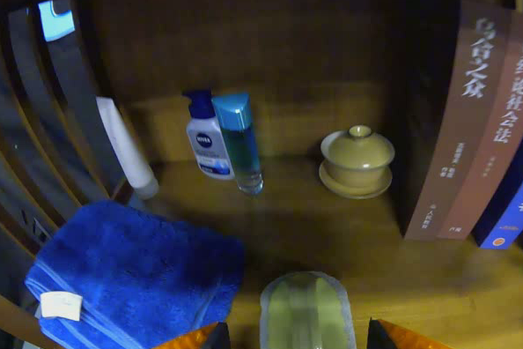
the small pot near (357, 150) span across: 73 mm
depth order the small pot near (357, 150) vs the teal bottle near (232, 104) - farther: the small pot
